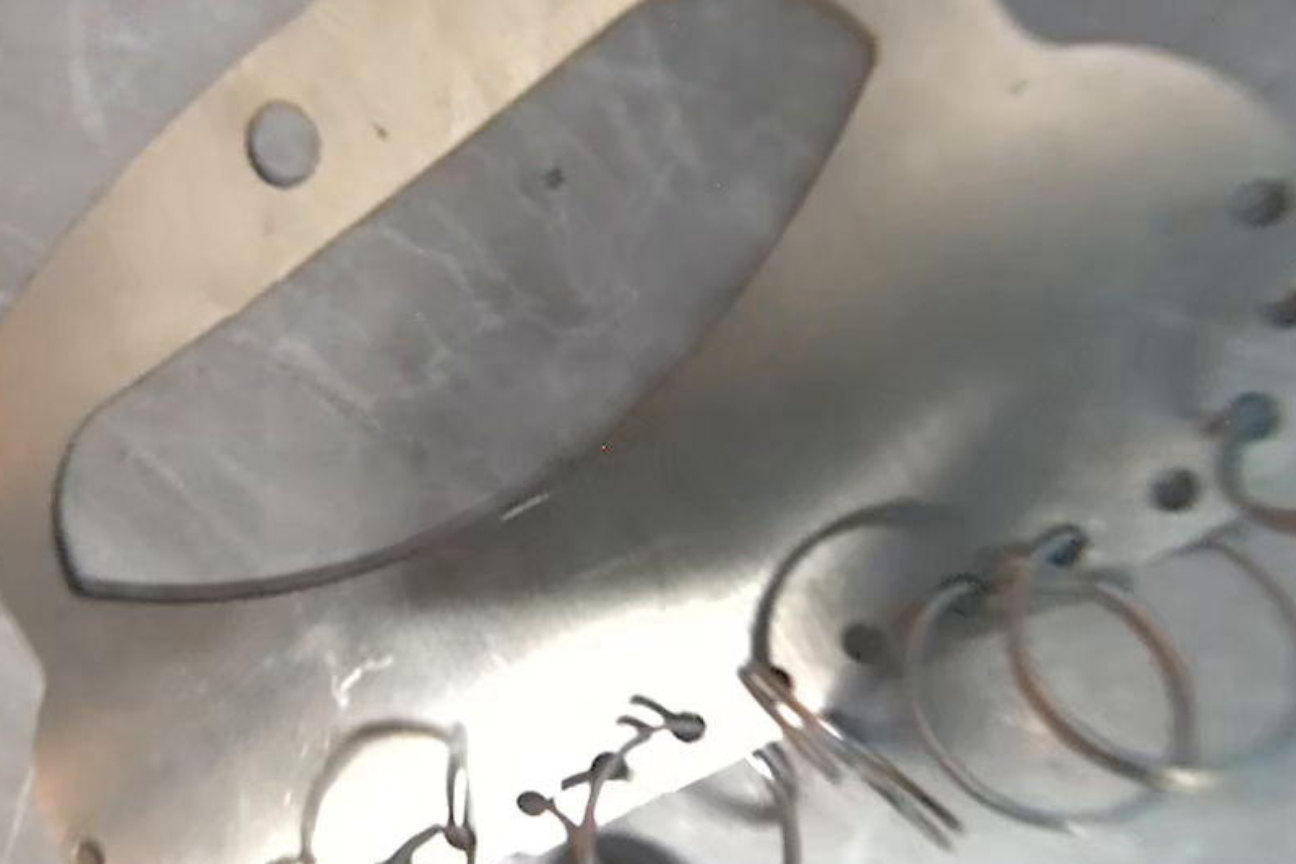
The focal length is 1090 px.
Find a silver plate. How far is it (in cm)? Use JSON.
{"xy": [950, 353], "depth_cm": 10.1}
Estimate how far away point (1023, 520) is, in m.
0.103
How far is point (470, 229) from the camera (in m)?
0.110
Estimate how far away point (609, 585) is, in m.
0.115
